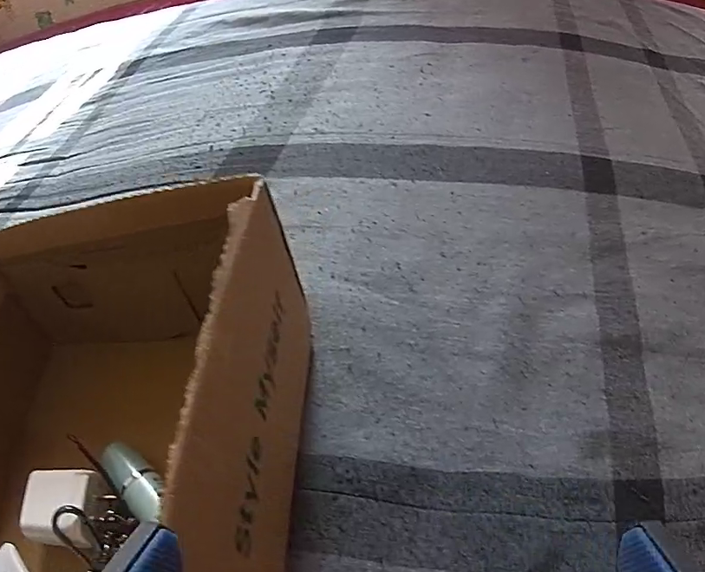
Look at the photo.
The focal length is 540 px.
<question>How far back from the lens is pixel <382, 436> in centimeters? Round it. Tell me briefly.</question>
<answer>The camera is separated from pixel <382, 436> by 28 centimetres.</answer>
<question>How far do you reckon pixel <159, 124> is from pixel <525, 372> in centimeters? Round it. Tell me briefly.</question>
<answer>A straight line from pixel <159, 124> to pixel <525, 372> would be 50 centimetres long.</answer>
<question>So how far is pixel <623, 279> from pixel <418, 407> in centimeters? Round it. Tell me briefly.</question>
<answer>The distance from pixel <623, 279> to pixel <418, 407> is 17 centimetres.</answer>
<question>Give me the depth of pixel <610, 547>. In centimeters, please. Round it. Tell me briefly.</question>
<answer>From the lens, pixel <610, 547> is about 22 centimetres away.</answer>
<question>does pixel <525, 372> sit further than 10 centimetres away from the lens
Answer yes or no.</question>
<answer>yes</answer>
